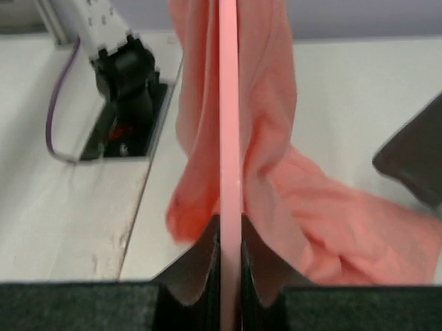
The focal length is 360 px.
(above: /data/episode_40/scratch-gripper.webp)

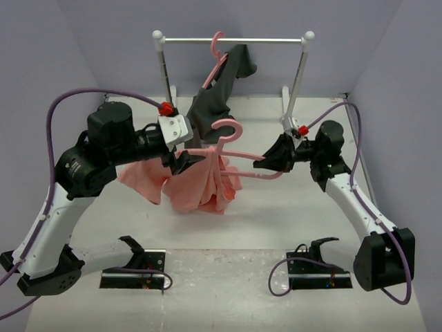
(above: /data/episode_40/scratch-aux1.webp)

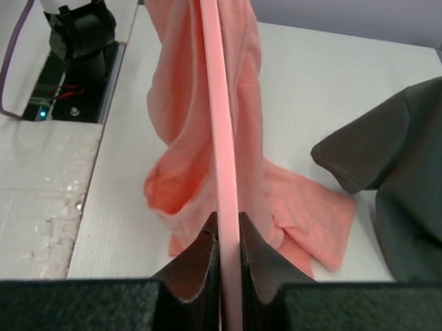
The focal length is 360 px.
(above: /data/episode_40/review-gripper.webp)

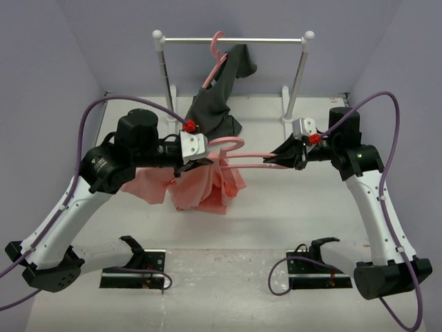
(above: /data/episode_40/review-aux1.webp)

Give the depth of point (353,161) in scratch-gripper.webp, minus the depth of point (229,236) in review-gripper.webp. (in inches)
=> 16 inches.
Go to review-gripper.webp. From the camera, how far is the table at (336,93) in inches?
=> 28 inches.
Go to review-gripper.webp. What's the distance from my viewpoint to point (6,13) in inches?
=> 27 inches.
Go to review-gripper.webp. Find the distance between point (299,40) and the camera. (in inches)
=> 31 inches.
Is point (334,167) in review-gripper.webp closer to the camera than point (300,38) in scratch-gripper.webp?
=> Yes.
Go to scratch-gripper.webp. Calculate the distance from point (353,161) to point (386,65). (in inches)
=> 10 inches.
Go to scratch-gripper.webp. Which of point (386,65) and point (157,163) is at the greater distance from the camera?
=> Point (386,65).
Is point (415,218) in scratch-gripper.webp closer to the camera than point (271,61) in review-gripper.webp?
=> Yes.
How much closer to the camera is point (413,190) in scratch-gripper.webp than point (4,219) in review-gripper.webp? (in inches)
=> 3 inches.
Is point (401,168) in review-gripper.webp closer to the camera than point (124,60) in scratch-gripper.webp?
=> Yes.
